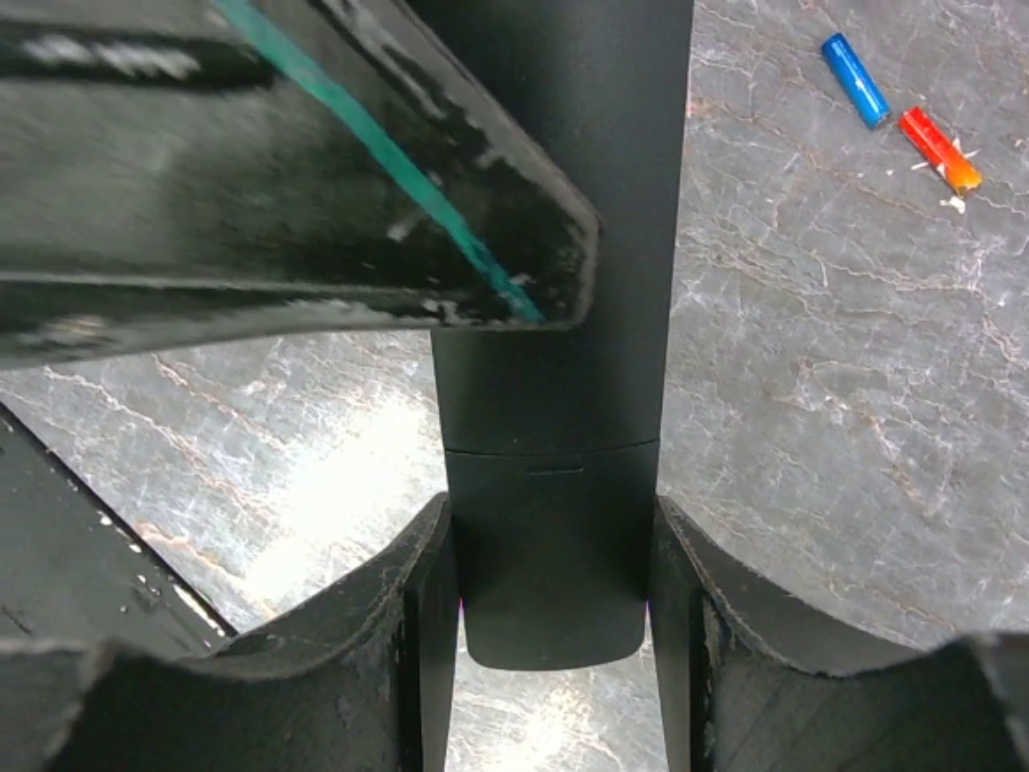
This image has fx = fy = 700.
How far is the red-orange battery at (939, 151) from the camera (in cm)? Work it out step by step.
True size ≈ 4.4 cm
Edge pixels: (905, 112), (973, 189)
Apparent size = √((973 - 905)² + (189 - 112)²) = 103 px
Distance = focal length · true size / apparent size = 700 · 4.4 / 103 = 29.9 cm
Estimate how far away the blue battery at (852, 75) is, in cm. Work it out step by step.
True size ≈ 4.3 cm
Edge pixels: (828, 38), (882, 121)
Apparent size = √((882 - 828)² + (121 - 38)²) = 99 px
Distance = focal length · true size / apparent size = 700 · 4.3 / 99 = 30.4 cm
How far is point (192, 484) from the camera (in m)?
0.310
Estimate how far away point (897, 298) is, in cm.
29.7
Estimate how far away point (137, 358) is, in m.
0.315
